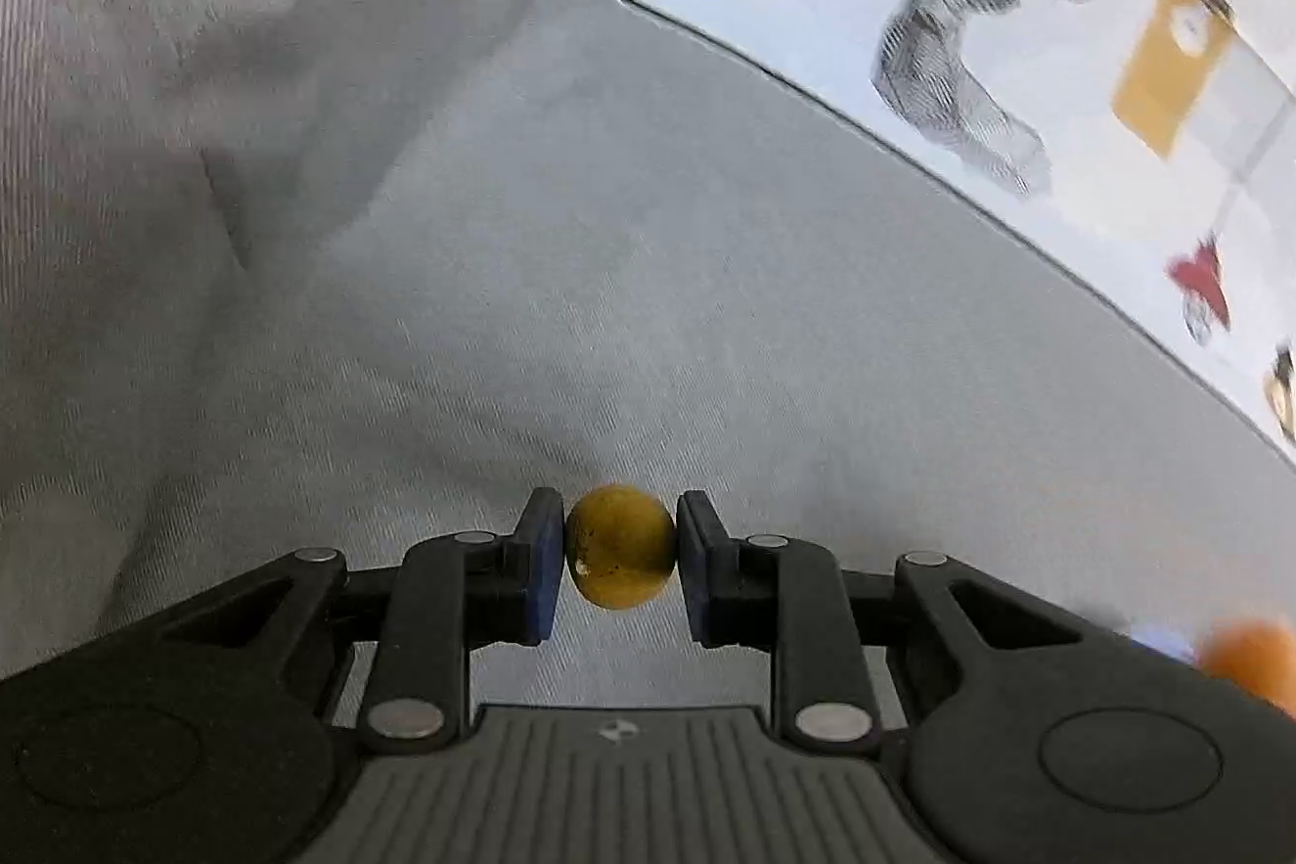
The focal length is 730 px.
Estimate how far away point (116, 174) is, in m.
0.106
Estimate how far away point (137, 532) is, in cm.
14.6
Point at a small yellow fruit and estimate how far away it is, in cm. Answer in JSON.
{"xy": [621, 540], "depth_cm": 13.9}
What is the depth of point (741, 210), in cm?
28.1
